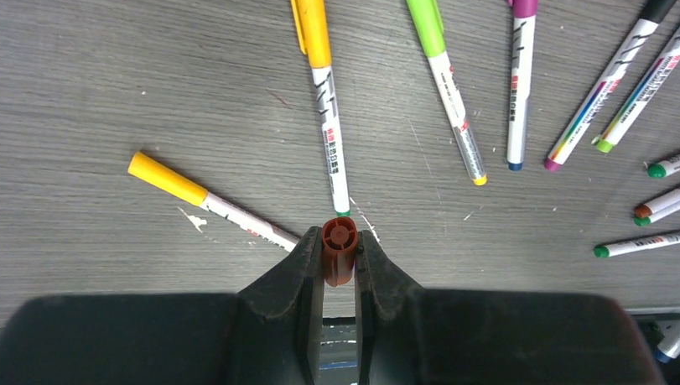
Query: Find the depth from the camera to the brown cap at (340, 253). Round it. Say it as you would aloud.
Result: eleven centimetres
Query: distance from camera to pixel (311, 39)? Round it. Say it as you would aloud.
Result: seventeen centimetres
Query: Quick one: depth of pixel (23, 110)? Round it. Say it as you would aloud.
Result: seventeen centimetres
